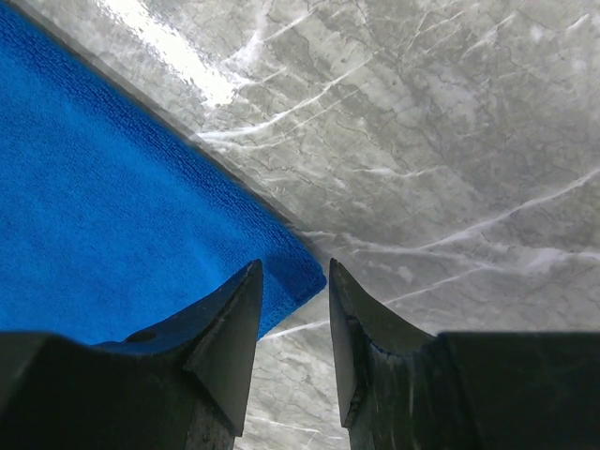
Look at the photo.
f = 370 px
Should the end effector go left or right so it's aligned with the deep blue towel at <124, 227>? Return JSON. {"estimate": "left"}
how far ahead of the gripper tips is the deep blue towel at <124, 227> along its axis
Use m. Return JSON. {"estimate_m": 0.024}
